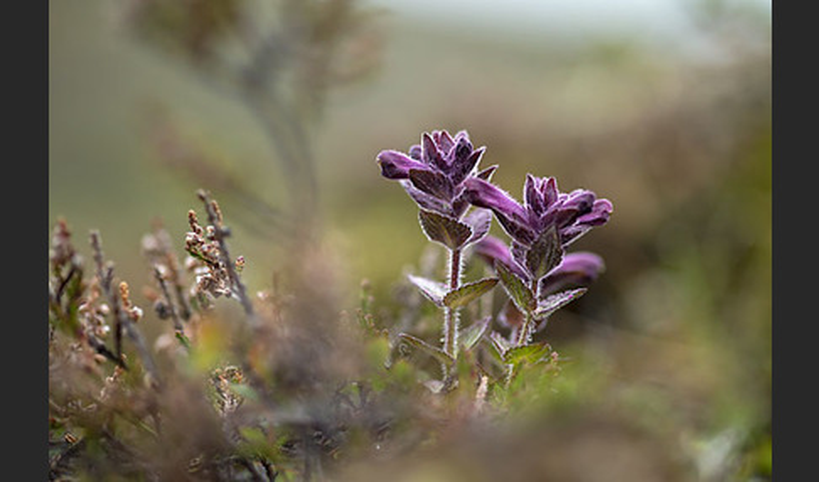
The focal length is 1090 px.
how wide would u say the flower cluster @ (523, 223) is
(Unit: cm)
7.8 cm

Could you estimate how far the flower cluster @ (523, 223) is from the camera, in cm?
34.7 cm

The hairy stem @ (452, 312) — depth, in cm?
36.3 cm

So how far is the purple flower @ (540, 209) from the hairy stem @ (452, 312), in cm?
4.5 cm

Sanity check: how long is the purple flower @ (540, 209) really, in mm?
46 mm

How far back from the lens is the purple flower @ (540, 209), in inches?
13.8 in

